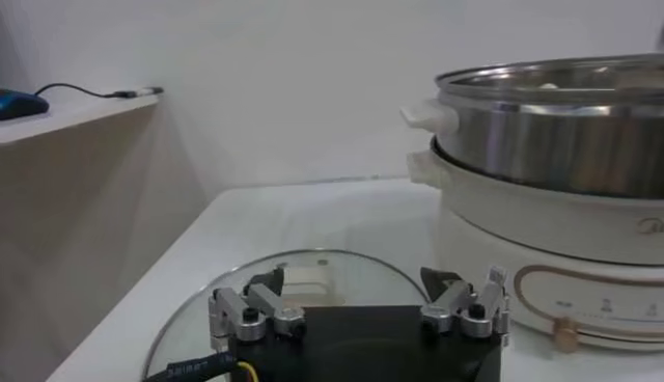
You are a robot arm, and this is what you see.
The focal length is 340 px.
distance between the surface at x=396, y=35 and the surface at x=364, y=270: 42.9 cm
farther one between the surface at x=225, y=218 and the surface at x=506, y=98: the surface at x=225, y=218
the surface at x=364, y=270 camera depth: 42.3 cm
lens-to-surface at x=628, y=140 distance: 21.6 cm
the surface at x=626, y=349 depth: 29.0 cm
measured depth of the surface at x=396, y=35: 61.0 cm
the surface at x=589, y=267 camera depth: 26.4 cm
